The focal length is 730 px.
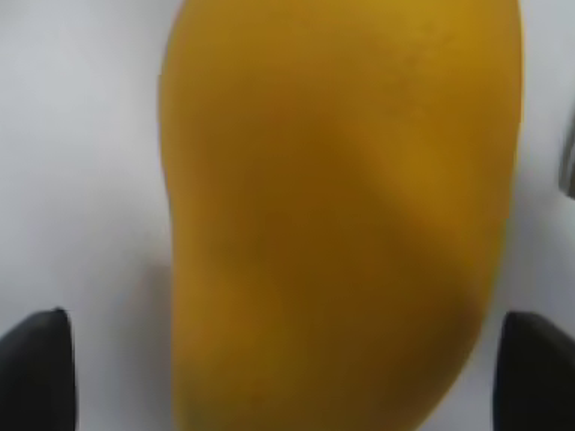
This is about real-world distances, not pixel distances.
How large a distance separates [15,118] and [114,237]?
0.112 feet

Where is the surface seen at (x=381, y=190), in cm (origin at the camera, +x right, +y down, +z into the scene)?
(1.4, -0.4, 11.4)

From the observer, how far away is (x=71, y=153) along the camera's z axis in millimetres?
163

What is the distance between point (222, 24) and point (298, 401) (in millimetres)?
62

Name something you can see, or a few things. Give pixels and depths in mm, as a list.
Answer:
- mango [342, 150]: 113 mm

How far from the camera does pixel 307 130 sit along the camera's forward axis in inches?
4.48

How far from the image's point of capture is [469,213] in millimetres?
120

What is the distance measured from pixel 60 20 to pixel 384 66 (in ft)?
0.27

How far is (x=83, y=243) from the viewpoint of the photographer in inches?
6.54

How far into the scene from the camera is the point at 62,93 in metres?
0.16

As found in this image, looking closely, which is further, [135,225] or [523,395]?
[135,225]

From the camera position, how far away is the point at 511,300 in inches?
6.86

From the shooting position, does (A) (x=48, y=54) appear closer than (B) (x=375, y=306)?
No

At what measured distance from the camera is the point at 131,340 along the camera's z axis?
0.17 m

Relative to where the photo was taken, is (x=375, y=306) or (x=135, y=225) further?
(x=135, y=225)

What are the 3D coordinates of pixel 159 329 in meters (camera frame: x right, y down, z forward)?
(-0.029, 0.026, 0.170)

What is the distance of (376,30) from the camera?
11.0cm

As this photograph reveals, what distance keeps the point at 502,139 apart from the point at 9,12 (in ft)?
0.35
